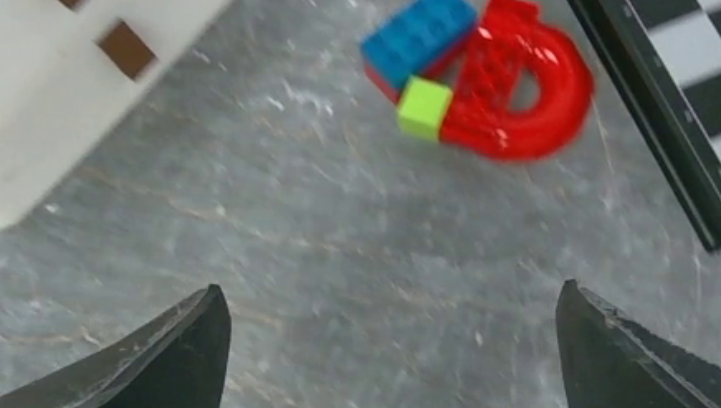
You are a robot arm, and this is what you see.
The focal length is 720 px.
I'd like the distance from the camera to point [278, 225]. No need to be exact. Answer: 0.42 metres, roughly.
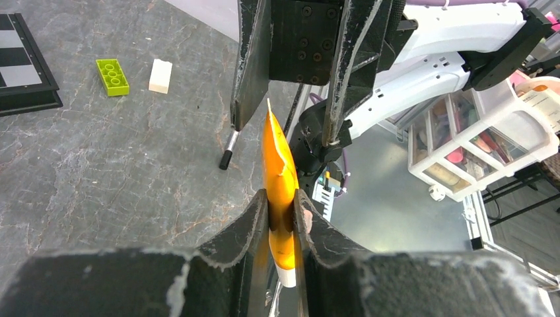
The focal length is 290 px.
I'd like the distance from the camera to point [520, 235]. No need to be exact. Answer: 2.21 metres, roughly.
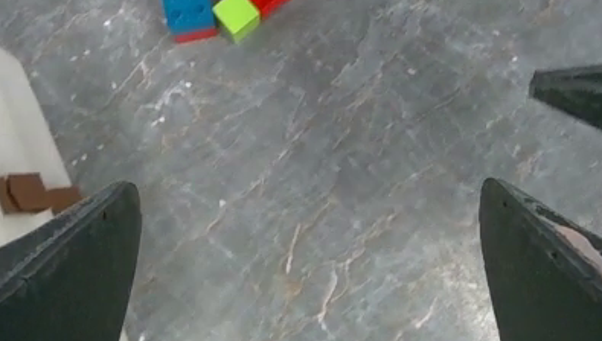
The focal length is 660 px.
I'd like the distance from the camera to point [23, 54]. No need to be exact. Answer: 0.48 metres, roughly.
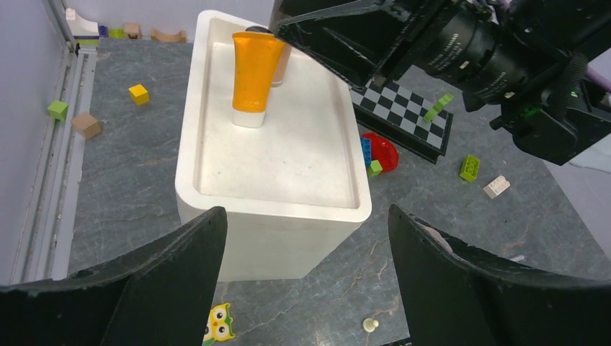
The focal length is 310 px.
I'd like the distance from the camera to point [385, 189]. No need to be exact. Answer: 0.67 metres, roughly.
